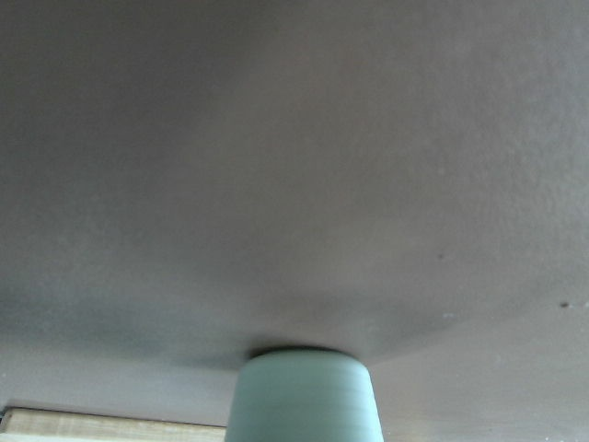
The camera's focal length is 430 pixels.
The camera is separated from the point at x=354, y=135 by 0.070 meters.
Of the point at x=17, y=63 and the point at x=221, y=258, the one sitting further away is the point at x=221, y=258.
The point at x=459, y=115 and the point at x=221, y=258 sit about 0.066 meters from each other.
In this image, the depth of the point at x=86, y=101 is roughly 0.064 meters.
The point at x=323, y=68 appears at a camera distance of 0.059 meters.
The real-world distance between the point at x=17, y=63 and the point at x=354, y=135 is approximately 0.050 meters.
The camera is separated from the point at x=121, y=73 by 0.060 meters.
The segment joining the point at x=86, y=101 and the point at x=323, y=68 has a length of 0.036 meters.
